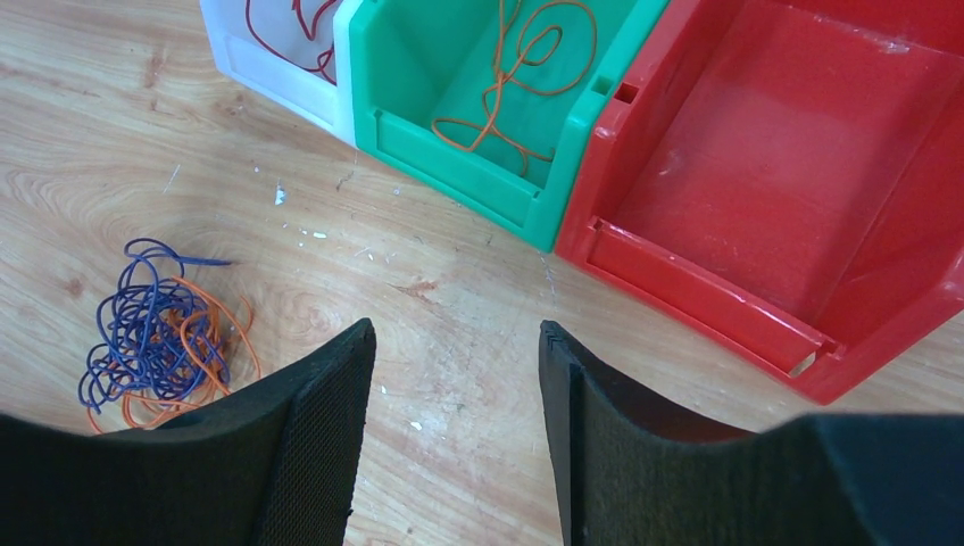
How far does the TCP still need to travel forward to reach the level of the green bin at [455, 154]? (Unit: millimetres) Approx. 105 millimetres
